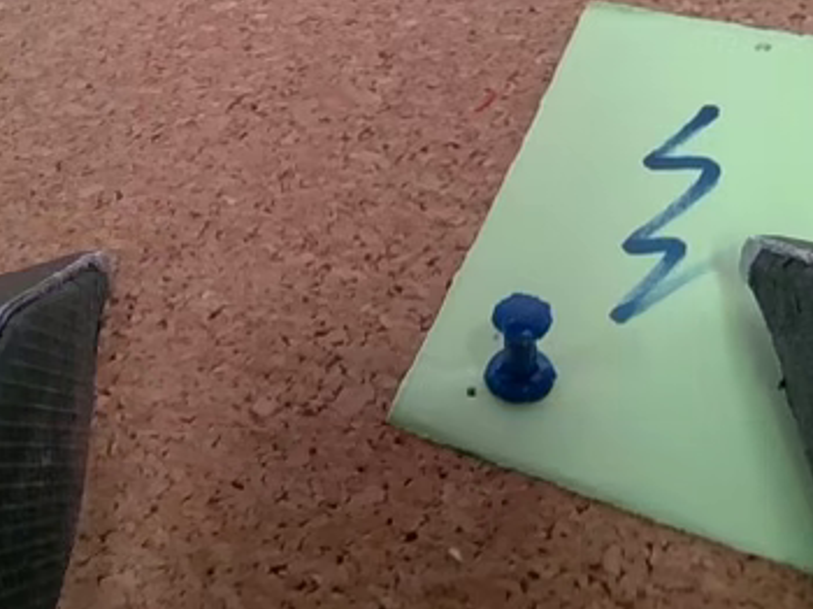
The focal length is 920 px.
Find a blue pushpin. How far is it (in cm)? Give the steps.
Location: (516, 347)
Endpoints: (516, 403), (532, 295)
Apparent size = √((532 - 516)² + (403 - 295)²) = 109 px
Physical size ≈ 1.3 cm
Depth = focal length × physical size / apparent size = 920 × 1.3 / 109 = 11.0 cm
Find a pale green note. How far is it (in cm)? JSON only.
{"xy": [693, 307], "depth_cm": 10.9}
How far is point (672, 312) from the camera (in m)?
0.11
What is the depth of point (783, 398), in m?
0.10
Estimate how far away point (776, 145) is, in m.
0.12
